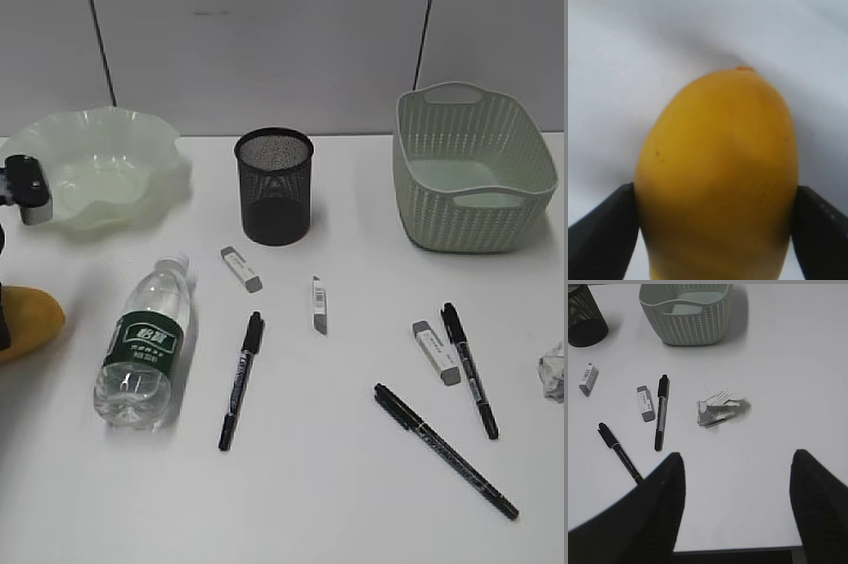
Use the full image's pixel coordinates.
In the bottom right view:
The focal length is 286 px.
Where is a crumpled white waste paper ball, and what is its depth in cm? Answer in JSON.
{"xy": [718, 407], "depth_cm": 40.9}
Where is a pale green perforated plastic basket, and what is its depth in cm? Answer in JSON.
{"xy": [688, 320], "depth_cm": 46.0}
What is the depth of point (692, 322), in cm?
46.2
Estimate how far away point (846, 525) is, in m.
0.069
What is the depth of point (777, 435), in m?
0.391
